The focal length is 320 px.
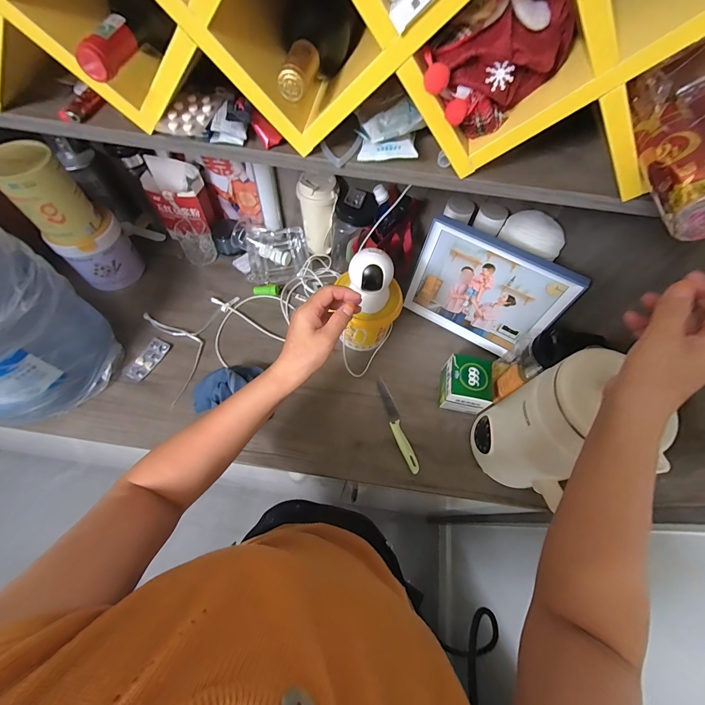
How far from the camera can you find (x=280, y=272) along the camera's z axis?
0.764 meters

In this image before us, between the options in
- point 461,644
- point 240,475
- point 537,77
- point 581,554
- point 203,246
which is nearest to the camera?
point 581,554

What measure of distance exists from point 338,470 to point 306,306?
0.360 m

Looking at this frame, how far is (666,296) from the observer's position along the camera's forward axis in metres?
0.270

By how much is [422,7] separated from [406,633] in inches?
19.81

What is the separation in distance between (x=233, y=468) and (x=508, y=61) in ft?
4.952

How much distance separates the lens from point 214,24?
0.287m

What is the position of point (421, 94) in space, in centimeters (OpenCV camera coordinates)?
(6.5, -24.6, 30.6)

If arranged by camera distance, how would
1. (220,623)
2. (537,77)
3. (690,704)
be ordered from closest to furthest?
(220,623), (537,77), (690,704)

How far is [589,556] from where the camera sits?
280 millimetres

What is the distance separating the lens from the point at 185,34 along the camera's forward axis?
29.2 cm

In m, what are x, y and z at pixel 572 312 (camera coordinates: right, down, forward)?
(0.410, -0.074, 0.597)

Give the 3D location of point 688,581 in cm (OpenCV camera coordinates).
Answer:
(40.3, 27.5, 38.4)

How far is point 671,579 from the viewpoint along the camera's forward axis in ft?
1.321

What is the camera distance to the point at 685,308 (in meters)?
0.259

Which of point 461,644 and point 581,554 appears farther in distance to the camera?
point 461,644

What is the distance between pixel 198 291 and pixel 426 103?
633 mm

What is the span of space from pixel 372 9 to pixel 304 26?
0.115m

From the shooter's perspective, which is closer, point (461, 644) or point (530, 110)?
point (530, 110)

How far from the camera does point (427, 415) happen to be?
62.6cm

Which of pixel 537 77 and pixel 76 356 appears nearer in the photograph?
pixel 537 77

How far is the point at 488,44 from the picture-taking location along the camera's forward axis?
0.915ft

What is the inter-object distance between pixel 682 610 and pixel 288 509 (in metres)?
0.529
